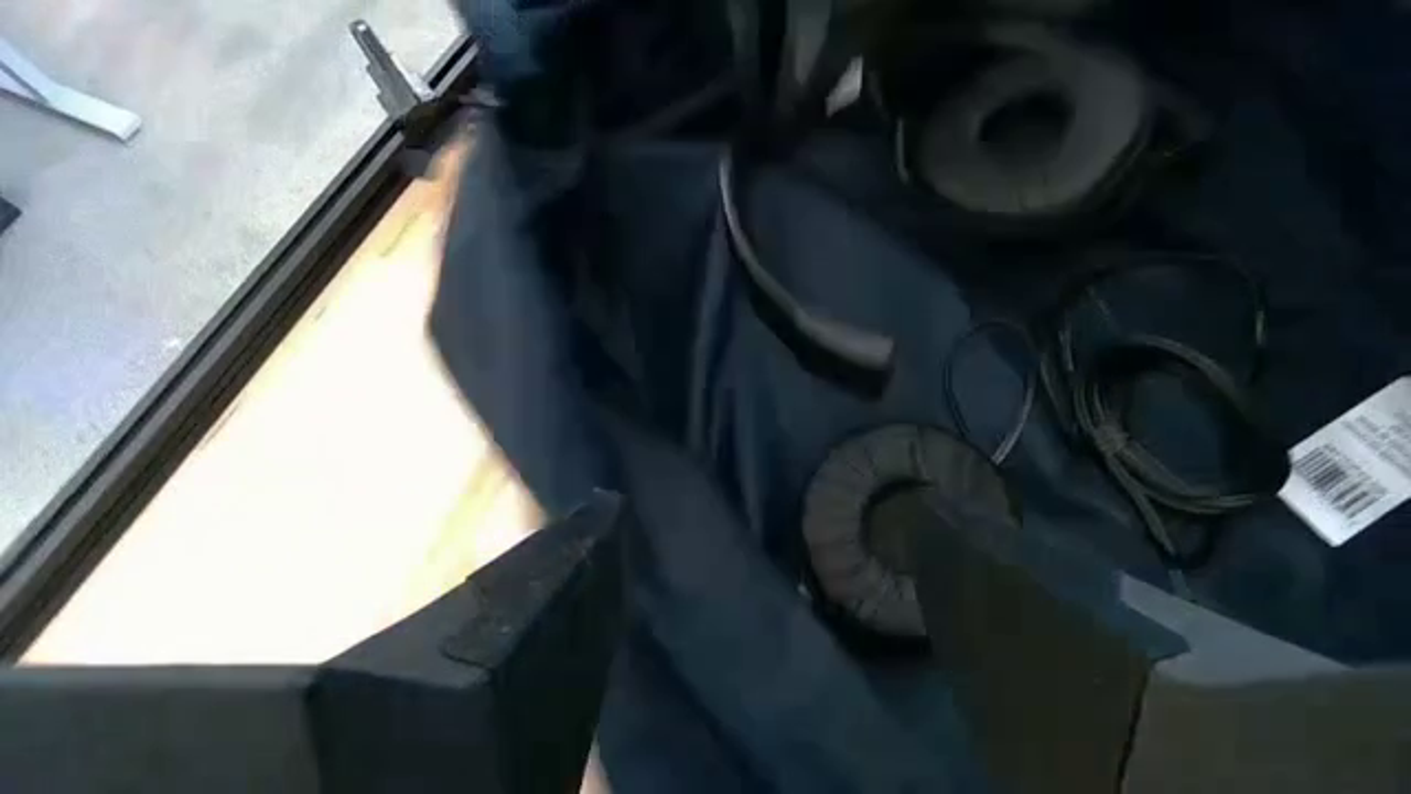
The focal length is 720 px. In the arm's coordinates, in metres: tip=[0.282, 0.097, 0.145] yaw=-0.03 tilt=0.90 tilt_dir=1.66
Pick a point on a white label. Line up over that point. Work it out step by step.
White label: at (1374, 464)
Spot straight below the gripper: (809, 686)
Error right in the picture ≈ 0.192 m
Error up in the picture ≈ 0.064 m
Picture right, in the arm's axes = (cos(yaw), sin(yaw)) = (cos(-0.03), sin(-0.03)) = (1.000, -0.030)
Picture up, in the arm's axes = (-sin(yaw), cos(yaw)) = (0.030, 1.000)
Move = error right * picture right + error up * picture up = 0.192 * (1.000, -0.030) + 0.064 * (0.030, 1.000) = (0.194, 0.058) m
Goal = tip + move = (0.282, 0.097) + (0.194, 0.058) = (0.476, 0.155) m
Length of the move = sqrt(0.194^2 + 0.058^2) = 0.202 m
Lined up to begin with (within 0.02 m)? 0.202 >= 0.02, so no
